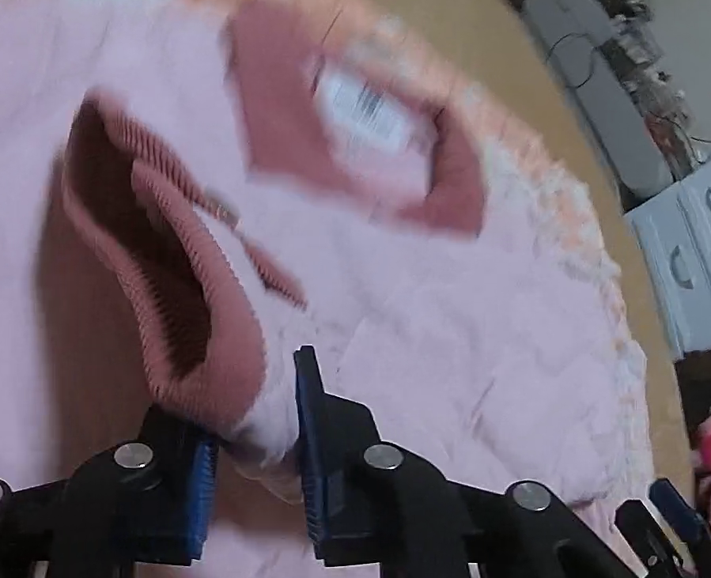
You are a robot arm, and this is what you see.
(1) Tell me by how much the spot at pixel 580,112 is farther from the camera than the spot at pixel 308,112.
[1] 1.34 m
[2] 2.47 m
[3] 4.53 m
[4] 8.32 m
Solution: [1]
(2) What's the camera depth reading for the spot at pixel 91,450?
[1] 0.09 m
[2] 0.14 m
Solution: [2]
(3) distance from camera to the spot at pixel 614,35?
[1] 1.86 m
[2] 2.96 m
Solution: [1]
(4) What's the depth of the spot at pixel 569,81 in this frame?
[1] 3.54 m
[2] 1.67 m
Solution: [2]
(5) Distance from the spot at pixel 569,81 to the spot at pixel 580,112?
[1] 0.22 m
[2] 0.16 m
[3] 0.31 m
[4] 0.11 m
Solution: [2]
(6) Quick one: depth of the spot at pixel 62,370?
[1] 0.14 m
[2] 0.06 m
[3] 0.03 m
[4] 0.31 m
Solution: [1]
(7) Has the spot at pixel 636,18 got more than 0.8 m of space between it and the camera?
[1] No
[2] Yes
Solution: [2]
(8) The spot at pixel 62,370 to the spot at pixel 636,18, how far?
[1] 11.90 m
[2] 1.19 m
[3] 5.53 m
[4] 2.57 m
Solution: [4]
